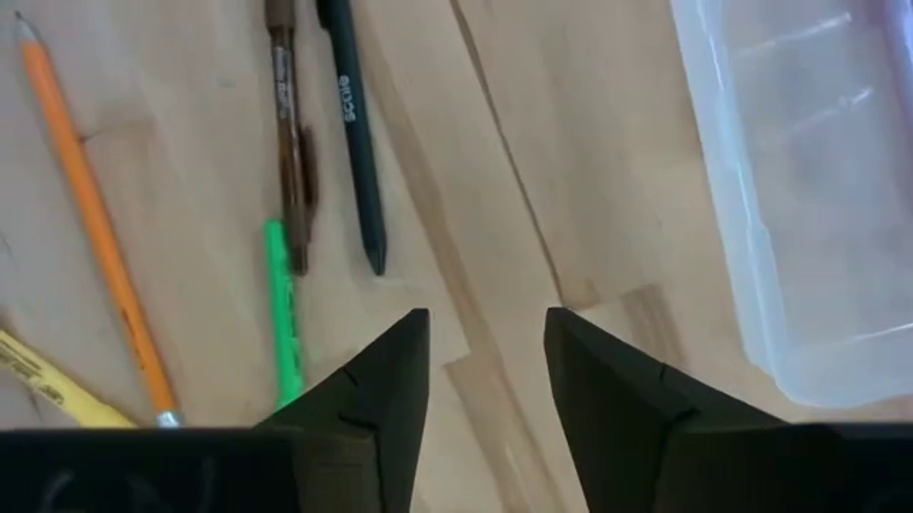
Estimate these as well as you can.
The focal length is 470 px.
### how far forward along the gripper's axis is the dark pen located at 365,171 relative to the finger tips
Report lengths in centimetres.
9.2cm

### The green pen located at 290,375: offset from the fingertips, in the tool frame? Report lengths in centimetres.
Left by 7.9cm, down by 5.9cm and forward by 6.6cm

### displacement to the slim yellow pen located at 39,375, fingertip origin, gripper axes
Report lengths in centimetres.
Left by 18.6cm, down by 6.0cm and forward by 6.7cm

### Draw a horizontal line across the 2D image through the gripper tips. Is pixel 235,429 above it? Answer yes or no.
No

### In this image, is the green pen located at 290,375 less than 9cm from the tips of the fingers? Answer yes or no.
No

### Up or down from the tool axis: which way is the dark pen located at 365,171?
Up

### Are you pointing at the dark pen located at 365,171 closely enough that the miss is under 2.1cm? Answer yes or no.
No

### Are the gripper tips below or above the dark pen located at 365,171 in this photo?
Below

